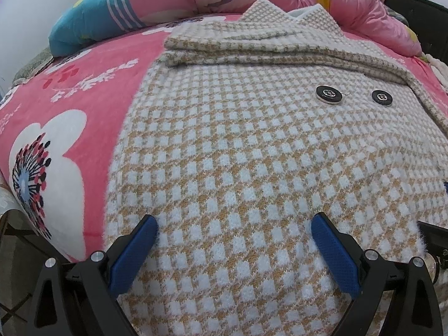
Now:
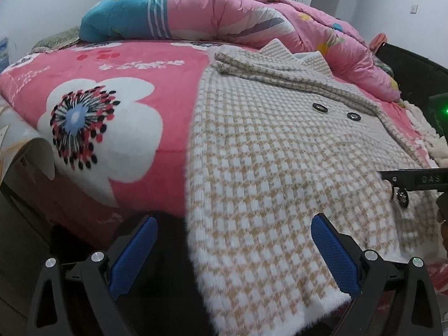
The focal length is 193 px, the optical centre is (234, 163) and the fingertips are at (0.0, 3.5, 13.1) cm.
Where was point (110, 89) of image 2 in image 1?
[46, 138]
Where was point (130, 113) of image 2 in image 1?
[58, 176]
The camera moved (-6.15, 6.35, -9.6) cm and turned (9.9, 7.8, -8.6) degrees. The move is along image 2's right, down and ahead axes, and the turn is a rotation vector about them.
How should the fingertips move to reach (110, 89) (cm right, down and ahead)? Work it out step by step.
In image 1: (46, 138)
Lens distortion: too large to triangulate
Depth by eye ≈ 21.8 cm
Right of the camera ≈ -17.8 cm
Down from the camera ≈ -10.6 cm
From the fingertips = (right, down, depth) − fingertips = (-17.8, -10.6, 21.8) − (0.0, 3.5, 13.1) = (-17.8, -14.1, 8.7) cm
Is that point where the fingertips would close? no
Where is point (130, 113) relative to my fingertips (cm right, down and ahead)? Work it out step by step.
In image 1: (58, 176)
Lens distortion: too large to triangulate
Depth by eye ≈ 19.2 cm
Right of the camera ≈ -11.9 cm
Down from the camera ≈ -5.7 cm
From the fingertips = (right, down, depth) − fingertips = (-11.9, -5.7, 19.2) − (0.0, 3.5, 13.1) = (-11.9, -9.2, 6.1) cm
Is that point where the fingertips would close? no
